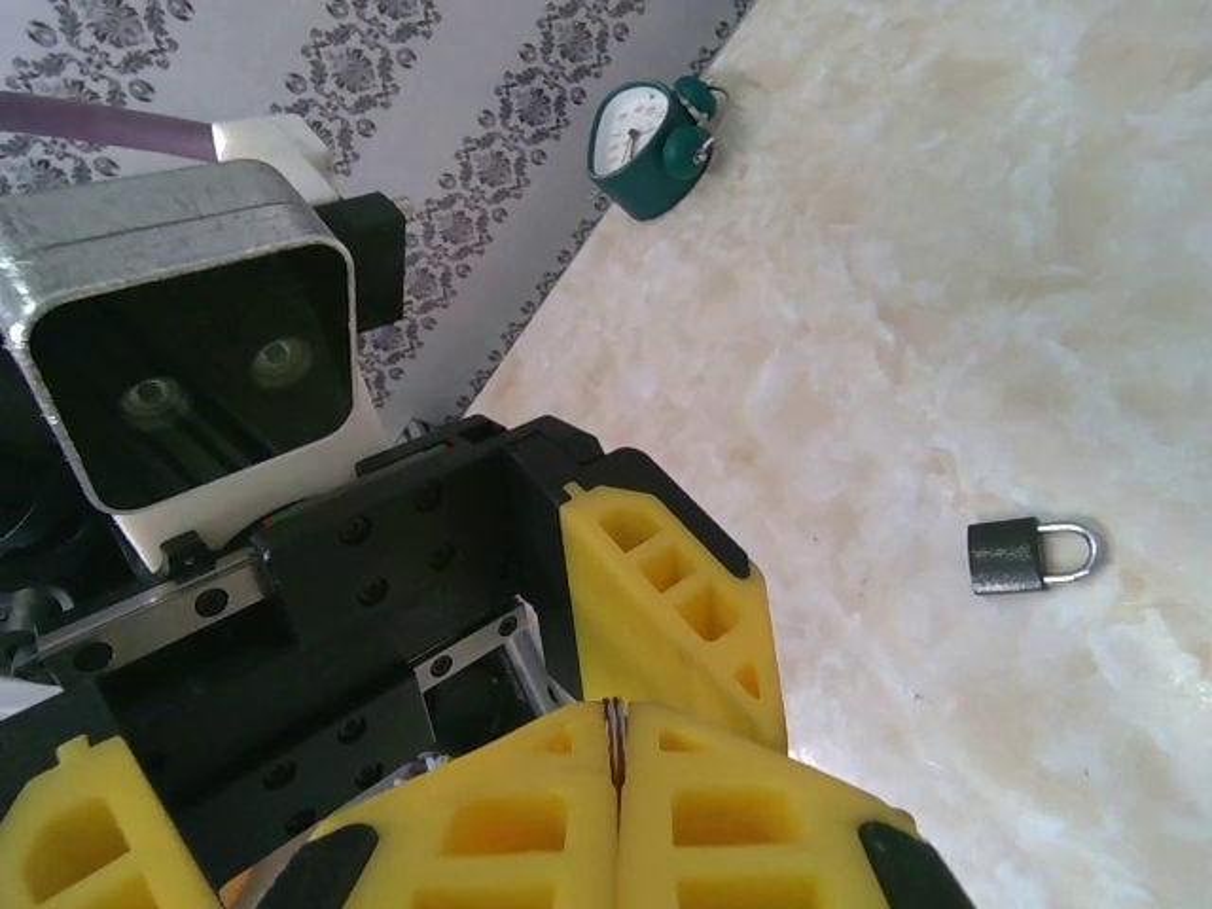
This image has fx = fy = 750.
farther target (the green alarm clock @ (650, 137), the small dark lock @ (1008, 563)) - The green alarm clock
